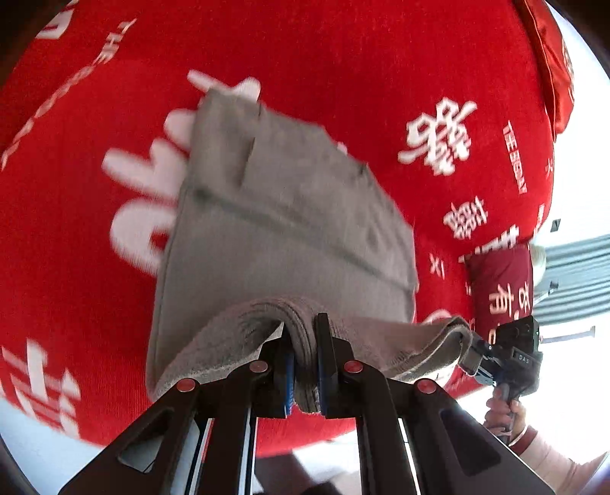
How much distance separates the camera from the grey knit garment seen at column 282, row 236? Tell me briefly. Roughly 23.7 centimeters from the viewpoint.
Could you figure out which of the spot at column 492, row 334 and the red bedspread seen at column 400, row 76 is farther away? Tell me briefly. I think the spot at column 492, row 334.
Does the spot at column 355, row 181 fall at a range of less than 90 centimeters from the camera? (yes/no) yes
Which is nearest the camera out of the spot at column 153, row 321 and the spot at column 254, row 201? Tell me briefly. Closer: the spot at column 153, row 321
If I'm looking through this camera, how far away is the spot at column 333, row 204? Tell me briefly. The camera is 29.0 centimeters from the spot at column 333, row 204.
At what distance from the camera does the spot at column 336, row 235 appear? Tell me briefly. I'd estimate 27.6 centimeters.
